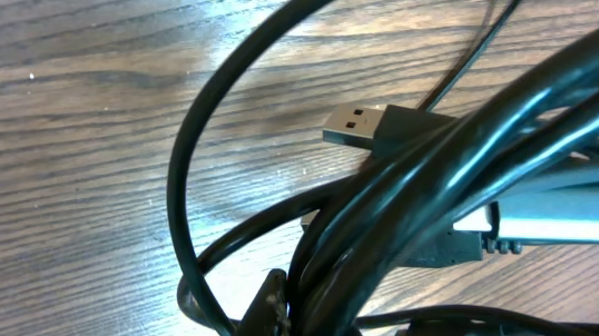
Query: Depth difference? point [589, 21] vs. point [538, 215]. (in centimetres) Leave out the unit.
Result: 10.9
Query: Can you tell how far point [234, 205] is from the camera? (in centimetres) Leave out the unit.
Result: 17.2
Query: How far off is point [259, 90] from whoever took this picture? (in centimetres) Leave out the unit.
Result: 15.8
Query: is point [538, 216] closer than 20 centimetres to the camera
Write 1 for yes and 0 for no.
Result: 1
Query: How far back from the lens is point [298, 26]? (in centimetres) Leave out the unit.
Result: 15.4
